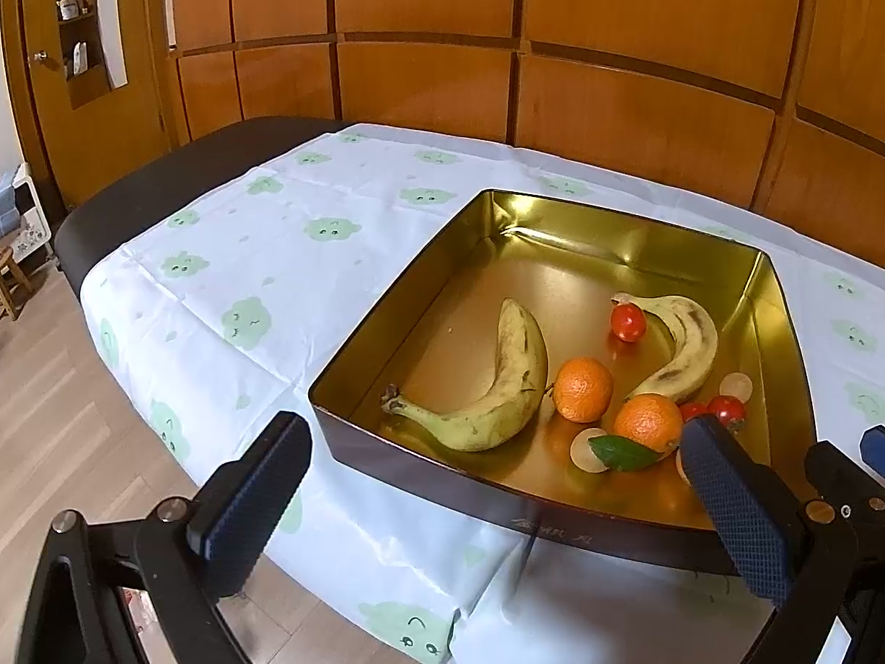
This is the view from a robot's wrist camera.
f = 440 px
Question: If this photo were flipped left to right, which half would the red tomato at (x=628, y=322) appear in, left or right?
Answer: left

Question: With 12 o'clock as straight ahead, which is closer to the direction of the orange at (x=584, y=385) for a viewer at the camera looking where it looks: 9 o'clock or 3 o'clock?
Answer: 3 o'clock

